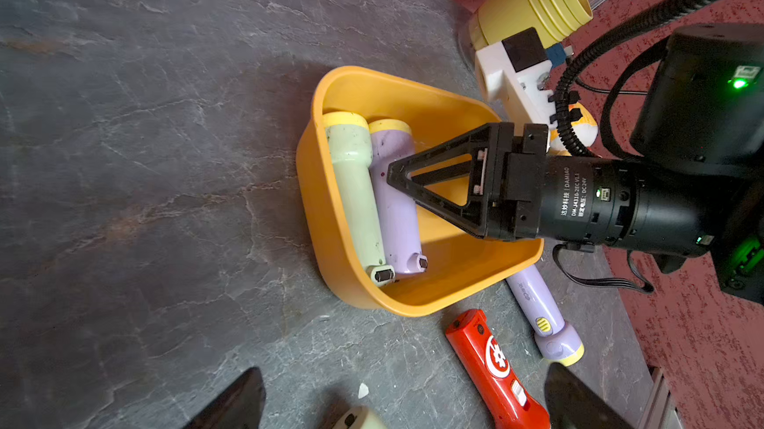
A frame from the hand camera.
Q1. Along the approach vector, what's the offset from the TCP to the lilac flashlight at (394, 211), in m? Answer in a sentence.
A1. Measured along the approach axis, the fingertips are short of the lilac flashlight at (394, 211) by 0.140 metres.

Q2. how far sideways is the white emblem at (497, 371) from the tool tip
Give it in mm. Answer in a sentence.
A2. Seen from the wrist camera, the white emblem at (497, 371) is offset from the fingertips by 79 millimetres to the right.

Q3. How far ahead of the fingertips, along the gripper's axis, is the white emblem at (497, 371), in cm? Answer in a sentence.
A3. Only counting the approach direction, the white emblem at (497, 371) is forward of the fingertip plane by 10.4 centimetres.

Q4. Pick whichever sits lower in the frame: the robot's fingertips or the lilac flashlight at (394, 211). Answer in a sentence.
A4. In the frame, the robot's fingertips appear lower than the lilac flashlight at (394, 211).

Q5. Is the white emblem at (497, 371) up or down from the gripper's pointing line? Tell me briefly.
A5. You'd move down.

